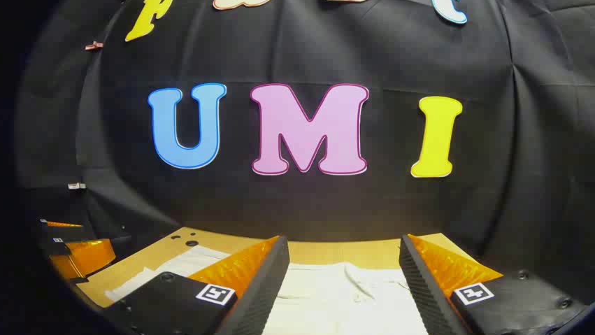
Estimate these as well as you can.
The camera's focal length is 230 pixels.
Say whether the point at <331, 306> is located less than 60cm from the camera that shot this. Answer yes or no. Yes
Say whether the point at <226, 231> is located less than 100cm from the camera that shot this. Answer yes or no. Yes
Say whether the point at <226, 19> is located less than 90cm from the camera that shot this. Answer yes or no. Yes
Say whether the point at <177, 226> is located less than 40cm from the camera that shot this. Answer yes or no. No
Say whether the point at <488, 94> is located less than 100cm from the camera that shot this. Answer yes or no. Yes
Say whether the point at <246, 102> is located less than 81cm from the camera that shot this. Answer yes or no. Yes
